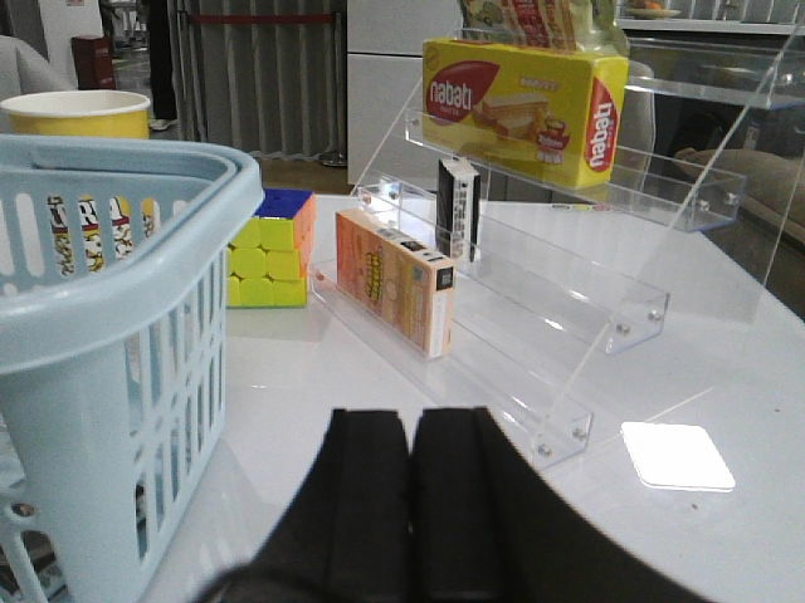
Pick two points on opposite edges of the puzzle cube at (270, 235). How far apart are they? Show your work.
True size ≈ 11.6 cm
Edges: (265, 306), (275, 188)
Apparent size = sqrt((275 - 265)^2 + (306 - 188)^2) = 118 px
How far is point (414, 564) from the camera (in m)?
0.080
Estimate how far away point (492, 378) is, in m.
0.488
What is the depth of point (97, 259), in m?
0.391
